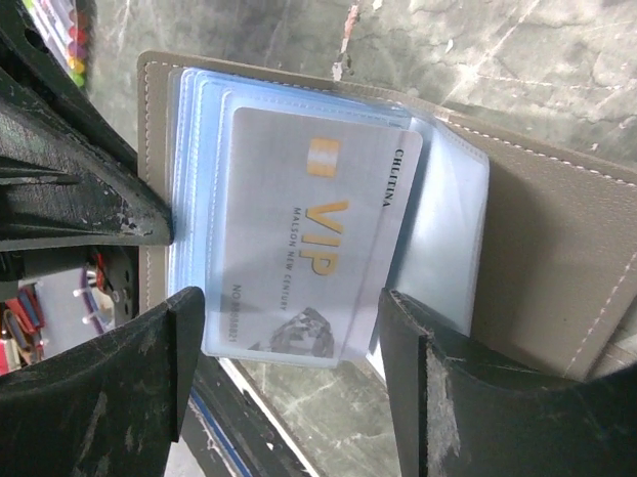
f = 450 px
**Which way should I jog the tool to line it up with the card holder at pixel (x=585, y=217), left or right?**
right

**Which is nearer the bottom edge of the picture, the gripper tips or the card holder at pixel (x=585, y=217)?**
the gripper tips

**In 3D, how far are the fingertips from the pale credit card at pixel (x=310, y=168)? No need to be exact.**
5 cm

